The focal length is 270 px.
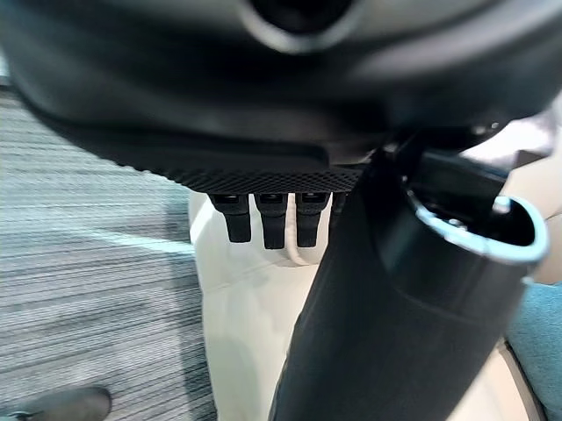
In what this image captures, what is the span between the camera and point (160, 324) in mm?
564

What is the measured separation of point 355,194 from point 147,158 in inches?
2.30

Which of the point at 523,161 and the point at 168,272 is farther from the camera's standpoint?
the point at 168,272

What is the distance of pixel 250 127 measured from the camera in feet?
0.19

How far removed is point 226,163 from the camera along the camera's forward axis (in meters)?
0.07

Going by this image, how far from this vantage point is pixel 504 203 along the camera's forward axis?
0.07 meters

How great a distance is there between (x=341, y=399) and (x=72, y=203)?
0.67 m

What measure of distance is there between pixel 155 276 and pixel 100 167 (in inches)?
10.57

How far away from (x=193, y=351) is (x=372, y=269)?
0.63 meters

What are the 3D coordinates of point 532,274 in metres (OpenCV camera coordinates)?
(0.055, 0.012, 0.061)

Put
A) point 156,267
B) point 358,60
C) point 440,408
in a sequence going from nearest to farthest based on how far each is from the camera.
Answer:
point 358,60
point 440,408
point 156,267

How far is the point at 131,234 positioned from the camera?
22.88 inches

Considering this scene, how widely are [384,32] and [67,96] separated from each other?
0.199ft

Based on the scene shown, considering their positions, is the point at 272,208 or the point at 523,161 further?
the point at 272,208

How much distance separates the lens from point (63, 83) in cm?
5.1

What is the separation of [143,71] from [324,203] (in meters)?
0.09

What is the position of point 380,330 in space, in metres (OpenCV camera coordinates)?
(0.023, 0.029, 0.071)

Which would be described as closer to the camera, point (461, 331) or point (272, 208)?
point (461, 331)

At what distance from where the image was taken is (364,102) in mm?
52

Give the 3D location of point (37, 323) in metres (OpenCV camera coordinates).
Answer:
(-0.459, 0.184, 0.471)

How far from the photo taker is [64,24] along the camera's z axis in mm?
42

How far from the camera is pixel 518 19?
41 mm

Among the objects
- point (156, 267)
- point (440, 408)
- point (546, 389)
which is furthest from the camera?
point (156, 267)
